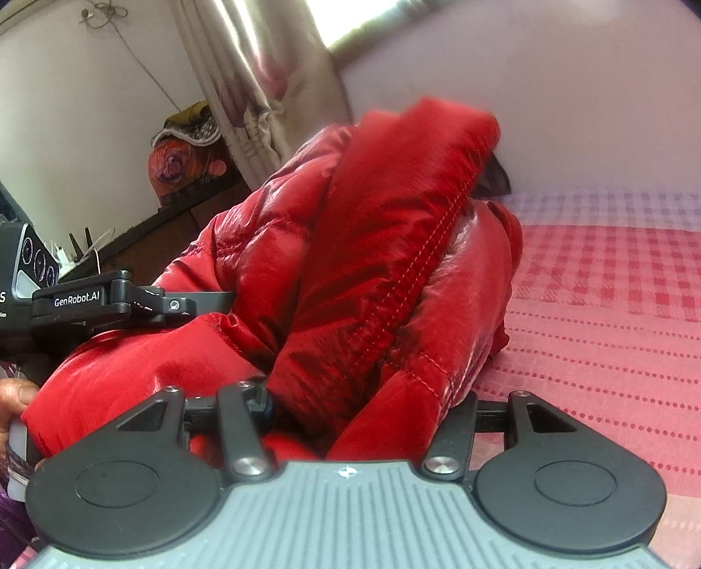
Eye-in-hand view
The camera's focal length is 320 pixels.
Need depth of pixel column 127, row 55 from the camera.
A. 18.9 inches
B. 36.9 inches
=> B
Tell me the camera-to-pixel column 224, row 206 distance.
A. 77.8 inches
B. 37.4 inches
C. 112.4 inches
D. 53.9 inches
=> B
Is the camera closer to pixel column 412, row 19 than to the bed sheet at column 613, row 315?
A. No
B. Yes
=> A
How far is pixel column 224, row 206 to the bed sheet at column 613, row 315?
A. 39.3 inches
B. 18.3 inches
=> A
